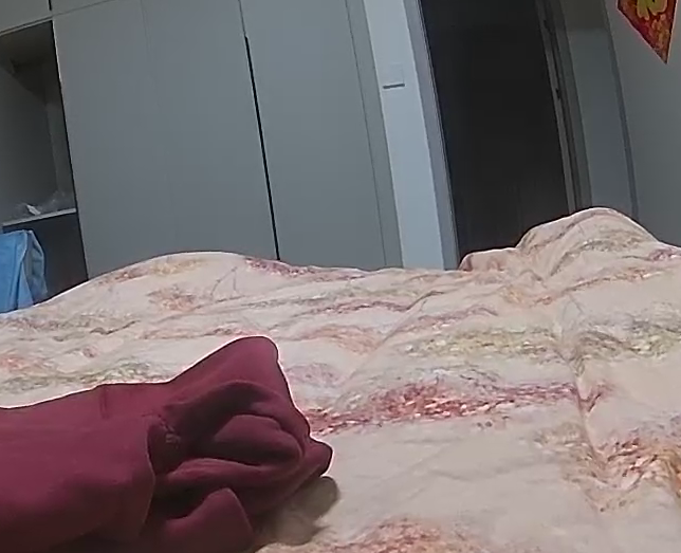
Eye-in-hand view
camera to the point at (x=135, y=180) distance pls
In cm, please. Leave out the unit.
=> 328
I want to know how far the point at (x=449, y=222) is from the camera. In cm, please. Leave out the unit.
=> 325
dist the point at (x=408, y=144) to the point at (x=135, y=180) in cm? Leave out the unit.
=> 115
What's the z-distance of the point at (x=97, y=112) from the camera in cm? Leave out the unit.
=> 328
